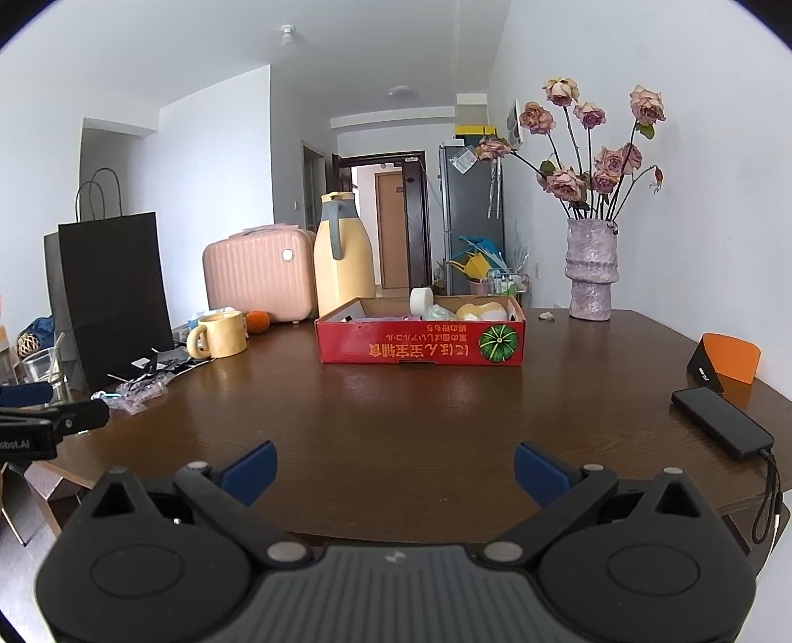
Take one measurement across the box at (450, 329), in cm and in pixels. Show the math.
Actual size ≈ 32.1 cm
Opposite edges: (316, 328), (524, 331)
Size in the image = √((524 - 316)² + (331 - 328)²) = 208 px
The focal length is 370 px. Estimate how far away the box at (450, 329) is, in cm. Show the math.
Distance = focal length × actual size / size in the image = 370 × 32.1 / 208 = 57.1 cm
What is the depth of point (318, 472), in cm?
31.7
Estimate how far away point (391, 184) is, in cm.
490.2
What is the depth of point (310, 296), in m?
0.873
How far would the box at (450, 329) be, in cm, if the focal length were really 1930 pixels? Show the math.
Distance = focal length × actual size / size in the image = 1930 × 32.1 / 208 = 297.9 cm
